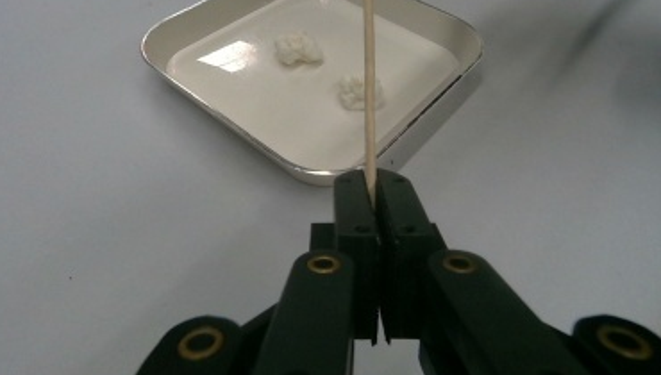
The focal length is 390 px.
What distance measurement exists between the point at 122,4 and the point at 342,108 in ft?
0.58

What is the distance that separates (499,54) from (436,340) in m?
0.23

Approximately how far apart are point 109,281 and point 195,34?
0.15 meters

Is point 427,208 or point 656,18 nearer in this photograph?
point 427,208

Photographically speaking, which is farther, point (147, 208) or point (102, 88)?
point (102, 88)

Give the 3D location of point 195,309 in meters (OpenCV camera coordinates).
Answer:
(-0.050, 0.045, 0.143)

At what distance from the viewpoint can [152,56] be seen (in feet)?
0.68

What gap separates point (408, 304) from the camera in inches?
2.97

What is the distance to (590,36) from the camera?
0.853 feet

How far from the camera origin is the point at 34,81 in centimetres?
21.1

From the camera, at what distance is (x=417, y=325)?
3.00 inches

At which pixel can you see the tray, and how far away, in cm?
[308, 175], 16.4 cm

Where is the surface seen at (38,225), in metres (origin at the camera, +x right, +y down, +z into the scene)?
(-0.122, 0.016, 0.160)

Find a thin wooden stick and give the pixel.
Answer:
(367, 74)

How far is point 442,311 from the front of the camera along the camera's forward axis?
64 millimetres

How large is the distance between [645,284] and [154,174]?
8.42 inches

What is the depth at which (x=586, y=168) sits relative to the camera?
191 mm

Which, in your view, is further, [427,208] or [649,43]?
[649,43]

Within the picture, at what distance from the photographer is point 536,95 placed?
22.2 cm
